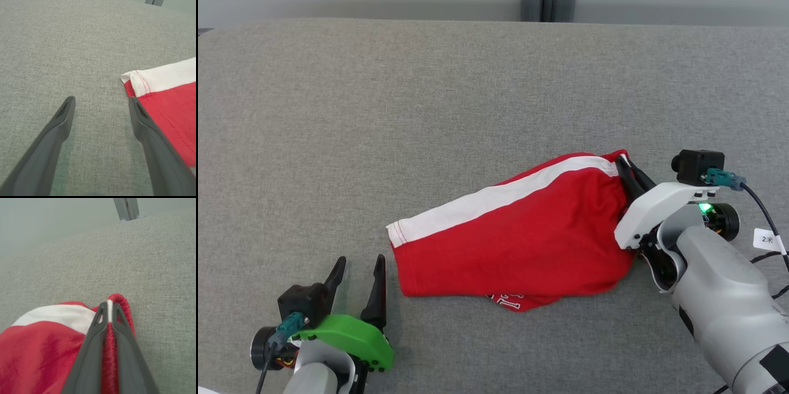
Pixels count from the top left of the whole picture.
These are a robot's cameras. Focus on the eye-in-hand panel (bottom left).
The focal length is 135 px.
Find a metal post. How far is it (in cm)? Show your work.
Position in the image: (127, 209)
Edge pixels: (116, 210), (137, 206)
Span in the image = √((137 - 116)² + (210 - 206)²) = 21 px
True span ≈ 7.5 cm
Distance from the camera = focal length × true span / span in the image = 135 × 7.5 / 21 = 48.2 cm
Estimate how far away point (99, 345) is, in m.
0.07
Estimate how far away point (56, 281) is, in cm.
19.5
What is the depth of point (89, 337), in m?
0.07
